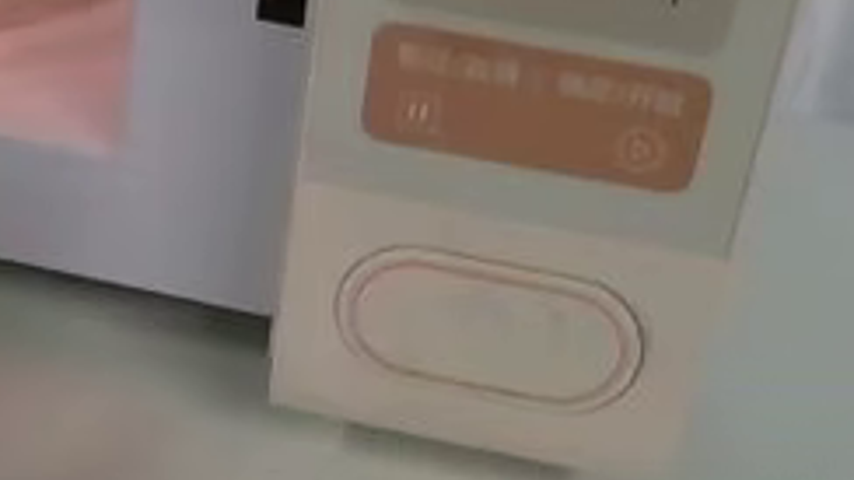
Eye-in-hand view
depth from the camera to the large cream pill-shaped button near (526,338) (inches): 10.3
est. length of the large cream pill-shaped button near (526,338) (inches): 2.3
